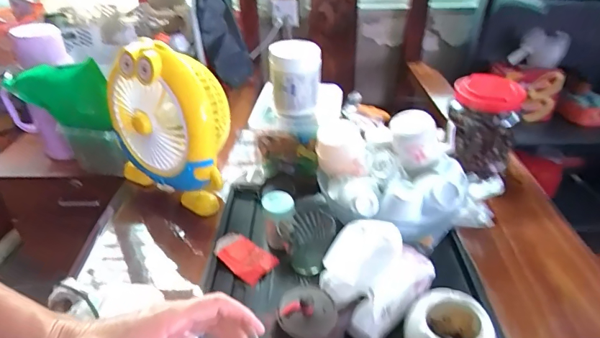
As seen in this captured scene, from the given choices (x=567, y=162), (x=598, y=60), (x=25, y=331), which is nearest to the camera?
(x=25, y=331)

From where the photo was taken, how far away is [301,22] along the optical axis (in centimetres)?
135.5

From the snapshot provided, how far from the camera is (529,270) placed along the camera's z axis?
55.7 cm

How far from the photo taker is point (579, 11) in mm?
1034

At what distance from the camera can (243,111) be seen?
3.412 ft

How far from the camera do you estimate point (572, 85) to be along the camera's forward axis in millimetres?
1205

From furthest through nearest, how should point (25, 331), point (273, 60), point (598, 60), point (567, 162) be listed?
1. point (567, 162)
2. point (598, 60)
3. point (273, 60)
4. point (25, 331)

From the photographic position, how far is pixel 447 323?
502mm

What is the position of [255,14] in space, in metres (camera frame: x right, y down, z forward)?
(-0.146, -0.505, 1.313)

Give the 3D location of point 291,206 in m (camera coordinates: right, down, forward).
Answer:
(-0.013, 0.057, 0.619)

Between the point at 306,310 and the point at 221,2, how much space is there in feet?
3.164

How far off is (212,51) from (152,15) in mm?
223

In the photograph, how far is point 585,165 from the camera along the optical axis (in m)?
1.440

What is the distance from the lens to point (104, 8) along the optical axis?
1.274 meters

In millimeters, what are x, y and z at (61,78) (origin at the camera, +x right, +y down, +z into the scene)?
(-439, -168, 743)

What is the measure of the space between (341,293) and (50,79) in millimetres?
649

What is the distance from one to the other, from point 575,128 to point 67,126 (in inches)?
53.70

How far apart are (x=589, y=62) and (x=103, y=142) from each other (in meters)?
1.359

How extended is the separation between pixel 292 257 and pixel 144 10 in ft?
3.281

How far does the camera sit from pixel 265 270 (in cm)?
60.7

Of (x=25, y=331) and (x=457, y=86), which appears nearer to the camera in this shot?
(x=25, y=331)

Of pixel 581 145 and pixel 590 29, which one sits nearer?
pixel 590 29

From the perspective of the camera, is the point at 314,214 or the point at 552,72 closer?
the point at 314,214
